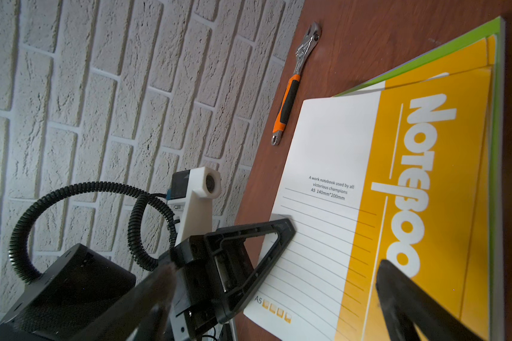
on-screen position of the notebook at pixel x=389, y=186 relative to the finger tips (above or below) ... above
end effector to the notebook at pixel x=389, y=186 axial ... 6.8 centimetres
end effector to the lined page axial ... 4.6 centimetres
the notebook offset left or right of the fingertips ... 8.6 centimetres right
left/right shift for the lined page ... 1.5 centimetres right
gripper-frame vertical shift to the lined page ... 10.9 centimetres down
